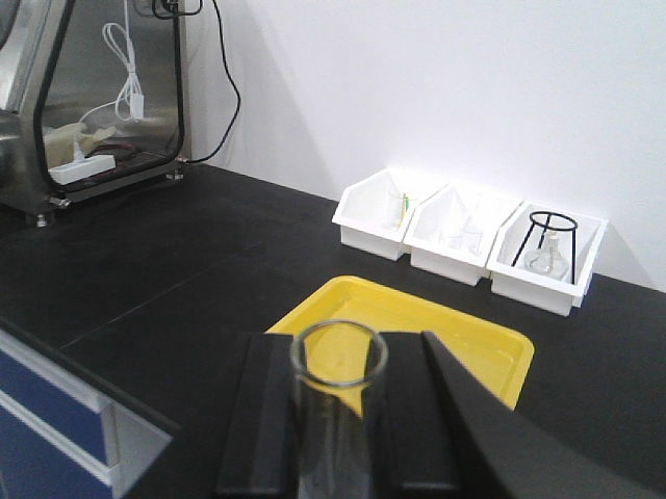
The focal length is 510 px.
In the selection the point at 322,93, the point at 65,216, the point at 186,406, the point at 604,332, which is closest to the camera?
the point at 186,406

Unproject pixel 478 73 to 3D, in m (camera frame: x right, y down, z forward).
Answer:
(0.287, -0.320, 1.022)

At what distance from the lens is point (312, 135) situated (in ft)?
4.175

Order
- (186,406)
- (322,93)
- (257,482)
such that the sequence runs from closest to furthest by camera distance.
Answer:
(257,482) < (186,406) < (322,93)

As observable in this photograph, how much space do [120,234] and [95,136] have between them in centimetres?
26.5

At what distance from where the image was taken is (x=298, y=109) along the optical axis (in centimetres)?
126.9

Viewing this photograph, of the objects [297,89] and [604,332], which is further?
[297,89]

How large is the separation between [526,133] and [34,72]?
915 mm

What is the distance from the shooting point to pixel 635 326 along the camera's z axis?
0.855 meters

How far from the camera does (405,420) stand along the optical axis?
0.302 feet

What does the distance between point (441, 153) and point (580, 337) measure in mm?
476

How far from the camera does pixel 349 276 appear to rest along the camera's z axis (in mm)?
881

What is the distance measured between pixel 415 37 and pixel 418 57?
0.039 meters

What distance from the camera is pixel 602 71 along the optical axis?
2.991 feet

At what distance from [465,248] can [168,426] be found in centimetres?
68.6

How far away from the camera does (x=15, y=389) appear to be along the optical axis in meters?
0.872

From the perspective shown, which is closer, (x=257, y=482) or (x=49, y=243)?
(x=257, y=482)

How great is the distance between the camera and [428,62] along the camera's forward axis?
106.7cm

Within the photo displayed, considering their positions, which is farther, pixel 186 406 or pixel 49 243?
pixel 49 243

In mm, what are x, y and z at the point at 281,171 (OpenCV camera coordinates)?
(-136, -169, 1359)

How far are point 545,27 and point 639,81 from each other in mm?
186

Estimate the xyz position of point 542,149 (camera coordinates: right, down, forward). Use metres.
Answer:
(0.407, -0.167, 1.005)

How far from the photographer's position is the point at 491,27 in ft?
3.223
